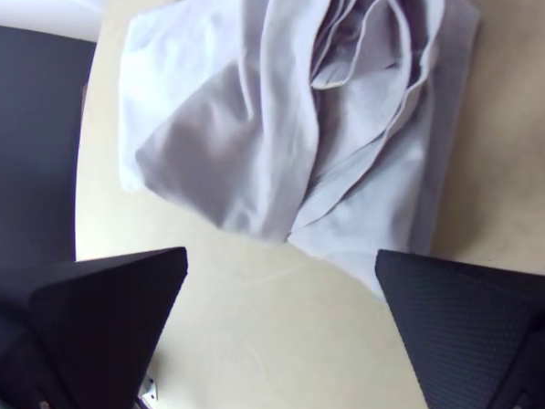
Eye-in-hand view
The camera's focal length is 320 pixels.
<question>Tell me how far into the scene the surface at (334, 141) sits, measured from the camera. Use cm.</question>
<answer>15.6 centimetres</answer>
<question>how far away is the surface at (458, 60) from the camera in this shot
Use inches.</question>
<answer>5.2 inches</answer>
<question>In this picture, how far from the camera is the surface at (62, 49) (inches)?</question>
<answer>42.2 inches</answer>
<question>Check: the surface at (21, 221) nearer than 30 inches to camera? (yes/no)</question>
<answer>No</answer>
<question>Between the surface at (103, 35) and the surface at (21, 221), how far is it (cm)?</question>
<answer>121.4 centimetres</answer>
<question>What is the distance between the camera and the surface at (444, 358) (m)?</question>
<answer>0.067 metres</answer>
